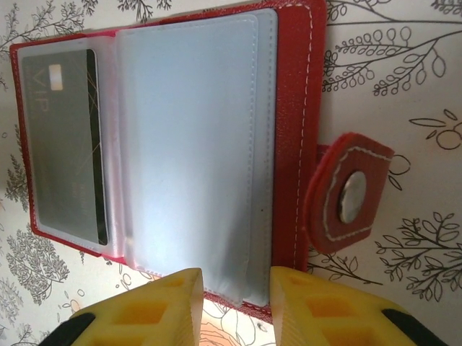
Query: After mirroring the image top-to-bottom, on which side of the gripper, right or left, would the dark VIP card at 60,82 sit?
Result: left
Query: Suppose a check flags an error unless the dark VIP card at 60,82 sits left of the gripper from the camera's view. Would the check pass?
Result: yes
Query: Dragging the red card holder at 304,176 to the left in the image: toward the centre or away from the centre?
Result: toward the centre
